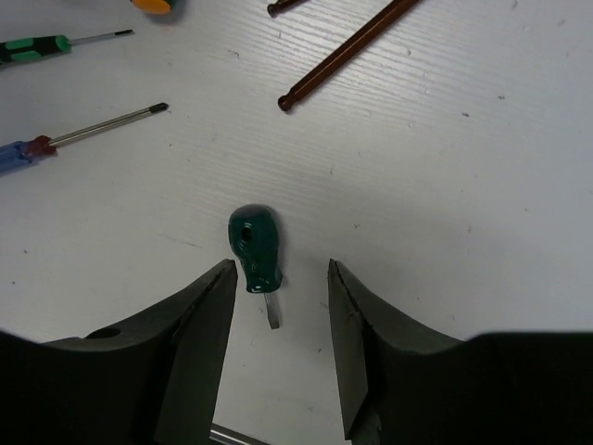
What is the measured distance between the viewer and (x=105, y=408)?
0.055m

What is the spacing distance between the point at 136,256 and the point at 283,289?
0.120m

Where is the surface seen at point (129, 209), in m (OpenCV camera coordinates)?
(-0.128, -0.014, 0.277)

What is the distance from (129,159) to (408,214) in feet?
0.669

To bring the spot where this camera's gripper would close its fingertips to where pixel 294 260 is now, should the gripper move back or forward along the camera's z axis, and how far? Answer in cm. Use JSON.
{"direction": "forward", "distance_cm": 11.7}

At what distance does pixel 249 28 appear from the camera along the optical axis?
0.231 m

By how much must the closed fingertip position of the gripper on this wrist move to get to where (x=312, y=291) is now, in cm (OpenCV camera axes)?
(1.8, 3.1, 12.1)

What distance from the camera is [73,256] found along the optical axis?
0.295 m

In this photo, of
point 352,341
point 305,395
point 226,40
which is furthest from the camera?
point 305,395

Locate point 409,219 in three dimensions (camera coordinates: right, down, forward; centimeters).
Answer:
(7.6, -0.6, 24.6)

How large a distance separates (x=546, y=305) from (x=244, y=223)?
212 mm

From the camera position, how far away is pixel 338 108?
9.23 inches

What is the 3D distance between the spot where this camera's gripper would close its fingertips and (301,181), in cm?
11.3

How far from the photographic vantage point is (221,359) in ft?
0.400

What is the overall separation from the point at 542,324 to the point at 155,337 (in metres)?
0.271

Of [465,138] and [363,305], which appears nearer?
[363,305]

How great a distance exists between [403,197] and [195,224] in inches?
5.92

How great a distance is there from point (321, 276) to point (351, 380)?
6.78 inches

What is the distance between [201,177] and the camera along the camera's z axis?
26.1 cm

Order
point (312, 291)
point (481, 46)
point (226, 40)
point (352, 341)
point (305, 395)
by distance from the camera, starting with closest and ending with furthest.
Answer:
1. point (352, 341)
2. point (481, 46)
3. point (226, 40)
4. point (312, 291)
5. point (305, 395)

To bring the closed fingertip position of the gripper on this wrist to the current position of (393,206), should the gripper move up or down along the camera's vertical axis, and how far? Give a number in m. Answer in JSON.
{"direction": "up", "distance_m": 0.031}

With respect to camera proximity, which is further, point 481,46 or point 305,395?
point 305,395

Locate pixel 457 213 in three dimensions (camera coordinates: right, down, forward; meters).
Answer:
(0.106, -0.010, 0.240)

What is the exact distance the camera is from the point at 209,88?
9.61 inches

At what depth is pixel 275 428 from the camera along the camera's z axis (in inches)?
12.12

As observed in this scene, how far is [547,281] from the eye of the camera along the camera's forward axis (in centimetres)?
24.1

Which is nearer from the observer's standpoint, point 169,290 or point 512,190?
point 512,190
